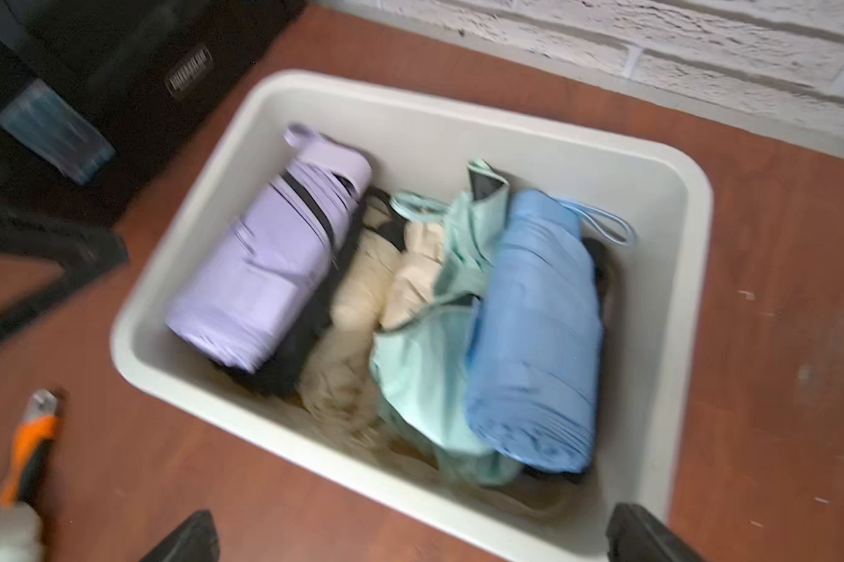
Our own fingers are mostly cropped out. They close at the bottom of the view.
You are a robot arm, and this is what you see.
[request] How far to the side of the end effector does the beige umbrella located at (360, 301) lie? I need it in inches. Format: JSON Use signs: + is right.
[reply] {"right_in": -2.0}
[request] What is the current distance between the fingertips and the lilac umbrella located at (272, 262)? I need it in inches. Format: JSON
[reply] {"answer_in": 7.8}
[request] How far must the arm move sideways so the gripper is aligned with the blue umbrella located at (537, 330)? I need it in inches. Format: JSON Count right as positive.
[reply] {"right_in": 2.2}
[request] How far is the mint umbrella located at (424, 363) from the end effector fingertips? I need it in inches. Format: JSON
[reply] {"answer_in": 4.9}
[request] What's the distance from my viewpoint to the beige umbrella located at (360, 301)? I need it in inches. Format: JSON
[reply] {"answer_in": 12.5}
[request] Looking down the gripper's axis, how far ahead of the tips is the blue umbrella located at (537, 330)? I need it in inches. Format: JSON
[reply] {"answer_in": 4.8}
